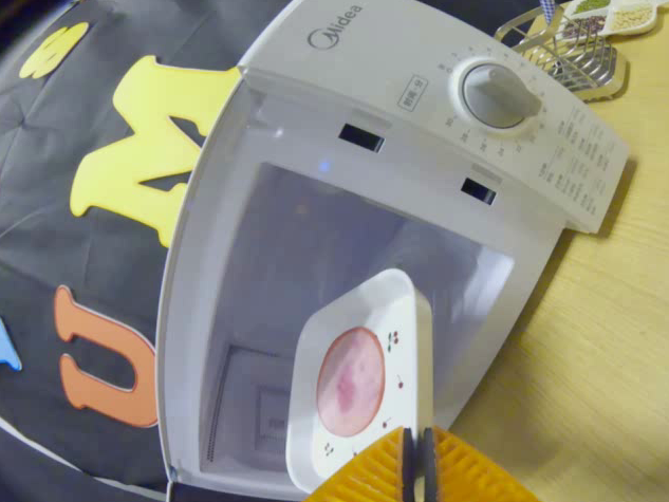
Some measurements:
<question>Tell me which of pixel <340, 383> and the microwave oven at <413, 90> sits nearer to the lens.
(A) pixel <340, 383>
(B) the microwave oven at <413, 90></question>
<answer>(B)</answer>
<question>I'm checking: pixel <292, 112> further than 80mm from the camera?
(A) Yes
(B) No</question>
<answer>(A)</answer>
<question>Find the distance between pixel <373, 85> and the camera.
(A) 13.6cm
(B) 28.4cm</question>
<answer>(A)</answer>
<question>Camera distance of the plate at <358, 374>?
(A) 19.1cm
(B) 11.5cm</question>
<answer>(A)</answer>
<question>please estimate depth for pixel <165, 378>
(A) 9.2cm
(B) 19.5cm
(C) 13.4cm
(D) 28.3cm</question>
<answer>(B)</answer>
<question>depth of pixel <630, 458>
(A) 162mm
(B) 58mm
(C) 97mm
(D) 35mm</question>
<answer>(C)</answer>
